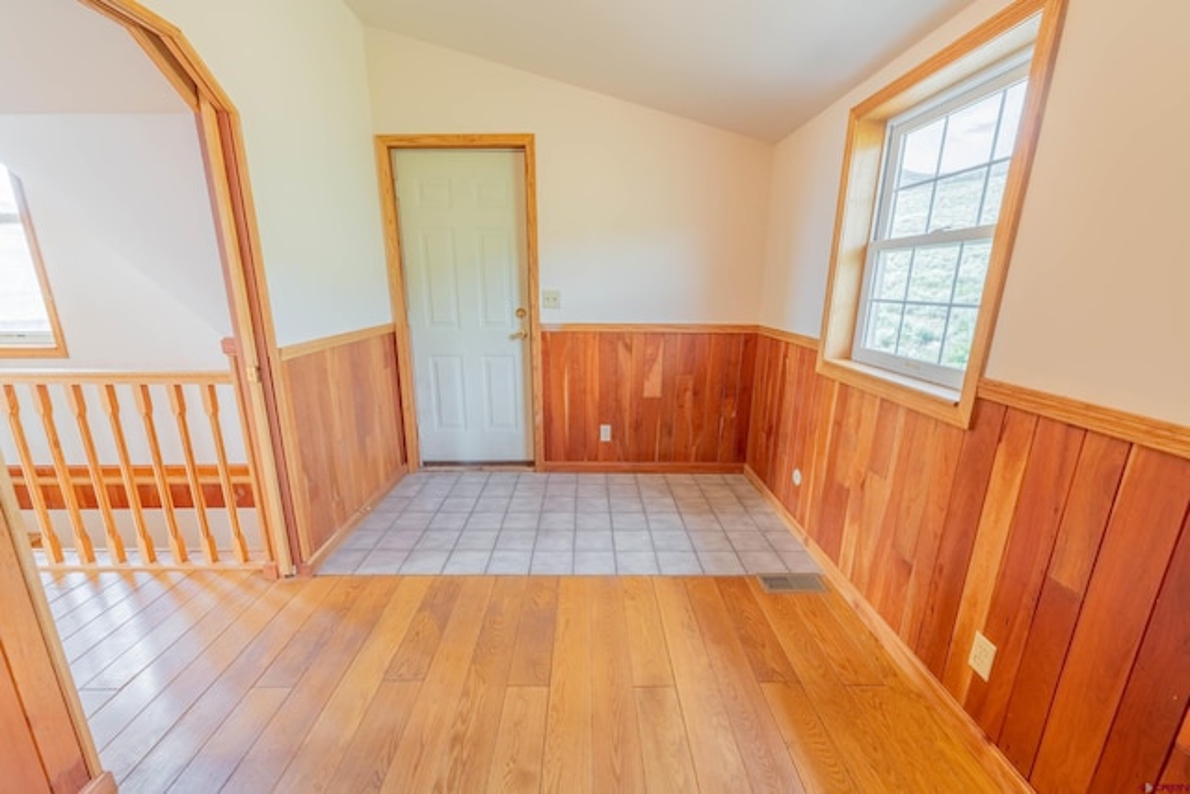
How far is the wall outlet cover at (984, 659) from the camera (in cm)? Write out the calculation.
Endpoints: (977, 631), (987, 681)
Physical size ≈ 14.0 cm
Size in pixels = √((987 − 977)² + (681 − 631)²) = 51 px
Focal length ≈ 470 px
Depth = focal length × physical size / size in pixels = 470 × 14.0 / 51 = 129.0 cm
